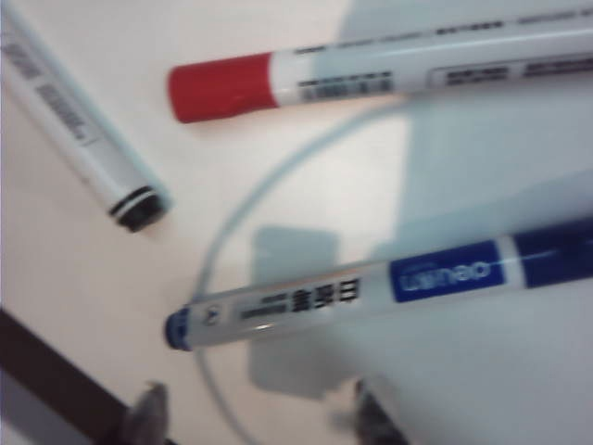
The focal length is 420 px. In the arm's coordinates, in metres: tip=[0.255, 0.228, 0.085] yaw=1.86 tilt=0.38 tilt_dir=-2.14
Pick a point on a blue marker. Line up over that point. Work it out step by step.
Blue marker: at (371, 297)
Where the gripper would land: (303, 315)
Error right in the image ≈ 0.020 m
Error up in the image ≈ 0.009 m
Image right, in the arm's axes = (cos(yaw), sin(yaw)) = (cos(1.86), sin(1.86)) = (-0.285, 0.958)
Image up, in the arm's axes = (-sin(yaw), cos(yaw)) = (-0.958, -0.285)
Move = error right × image right + error up × image up = 0.020 × (-0.285, 0.958) + 0.009 × (-0.958, -0.285) = (-0.014, 0.017) m
New position = tip + move = (0.255, 0.228) + (-0.014, 0.017) = (0.241, 0.245) m
Length of the move = √((-0.014)² + 0.017²) = 0.022 m
Lined up before the move (within 0.02 m)? 0.022 ≥ 0.02, so no
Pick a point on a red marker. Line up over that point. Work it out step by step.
Red marker: at (371, 78)
Where the gripper would land: (303, 315)
Error right in the image ≈ 0.017 m
Error up in the image ≈ 0.068 m
Image right, in the arm's axes = (cos(yaw), sin(yaw)) = (cos(1.86), sin(1.86)) = (-0.285, 0.958)
Image up, in the arm's axes = (-sin(yaw), cos(yaw)) = (-0.958, -0.285)
Move = error right × image right + error up × image up = 0.017 × (-0.285, 0.958) + 0.068 × (-0.958, -0.285) = (-0.070, -0.003) m
New position = tip + move = (0.255, 0.228) + (-0.070, -0.003) = (0.185, 0.225) m
Length of the move = √((-0.070)² + (-0.003)²) = 0.070 m
Lined up before the move (within 0.02 m)? 0.070 ≥ 0.02, so no
